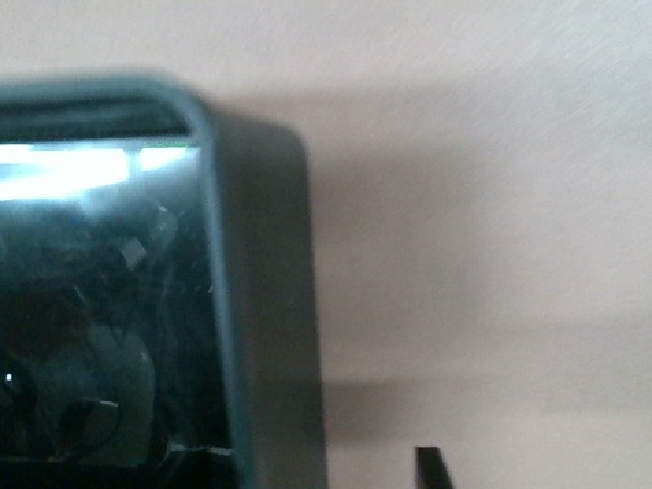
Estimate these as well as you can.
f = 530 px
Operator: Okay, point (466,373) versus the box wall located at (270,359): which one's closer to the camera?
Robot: box wall located at (270,359)
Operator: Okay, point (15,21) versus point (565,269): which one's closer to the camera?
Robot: point (565,269)
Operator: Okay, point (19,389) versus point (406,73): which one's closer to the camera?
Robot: point (406,73)
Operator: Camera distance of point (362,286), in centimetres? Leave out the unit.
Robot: 19.8
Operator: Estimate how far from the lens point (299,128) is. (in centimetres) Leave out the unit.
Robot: 19.1
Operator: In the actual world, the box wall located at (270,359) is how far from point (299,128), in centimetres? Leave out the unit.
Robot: 9.6
